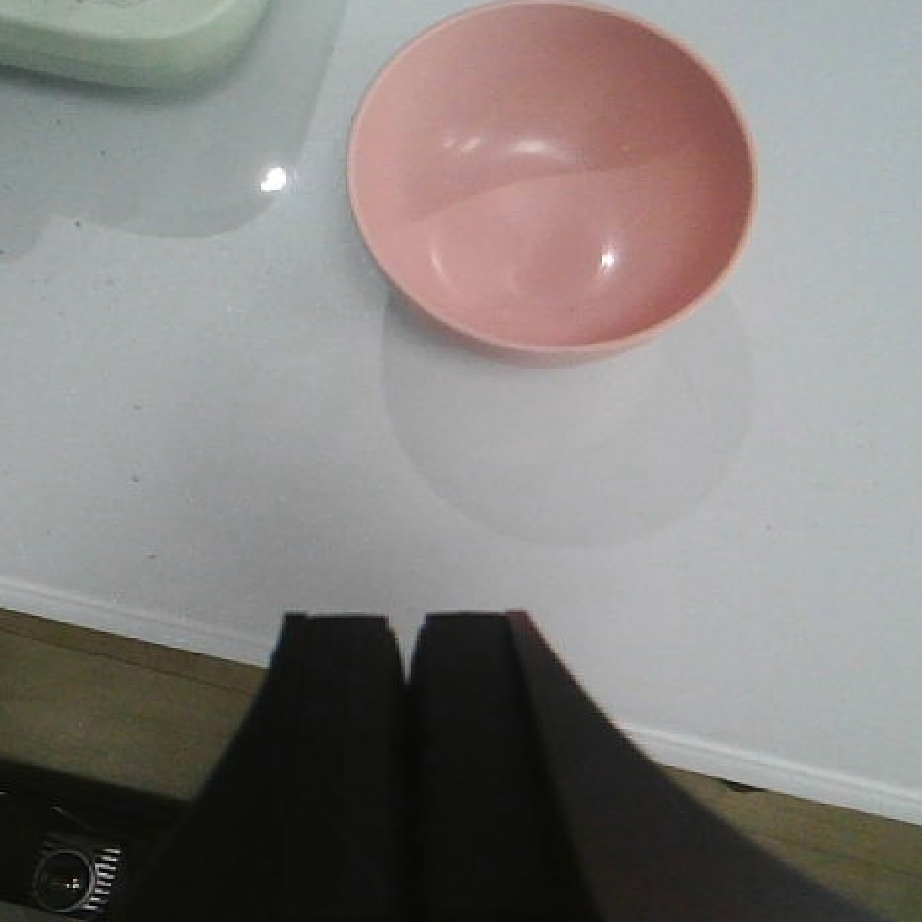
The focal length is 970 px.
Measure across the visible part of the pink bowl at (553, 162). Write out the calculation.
Physical span ≈ 13.5 cm
Edges: (350, 177), (755, 177)
Span in the image = 755 − 350 = 405 px
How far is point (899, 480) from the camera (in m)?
0.349
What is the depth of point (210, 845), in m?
0.073
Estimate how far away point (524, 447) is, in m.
0.353
